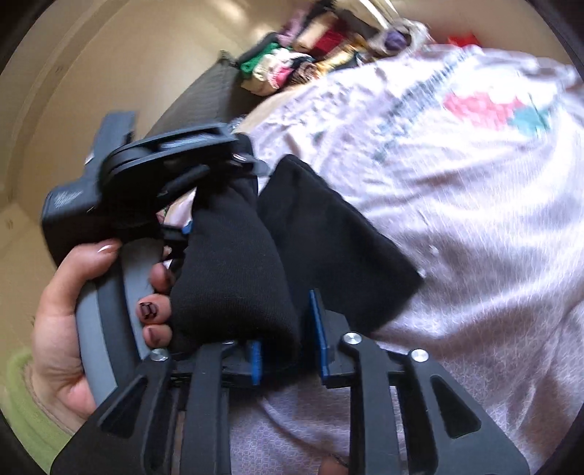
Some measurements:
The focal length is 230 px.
<question>Assess if pixel 185,162 is at a larger distance from the camera than pixel 371,181.
A. No B. Yes</question>
<answer>A.</answer>
<question>Assess if pixel 153,242 is at a larger distance from the camera than the flat black cloth seen at 328,240.
A. No B. Yes</question>
<answer>A.</answer>
<question>Assess if pixel 391,87 is at a larger distance from the camera than pixel 227,346.
A. No B. Yes</question>
<answer>B.</answer>
<question>Assess if pixel 195,72 is at a larger distance from the camera than pixel 324,114.
A. No B. Yes</question>
<answer>B.</answer>
<question>If I drew a straight line from the flat black cloth seen at 328,240 to pixel 185,162, how long would it be?
A. 16 cm B. 10 cm</question>
<answer>B.</answer>
<question>If you stretched a string from pixel 371,181 straight to pixel 195,72, how long would it be?
A. 343 cm B. 231 cm</question>
<answer>B.</answer>
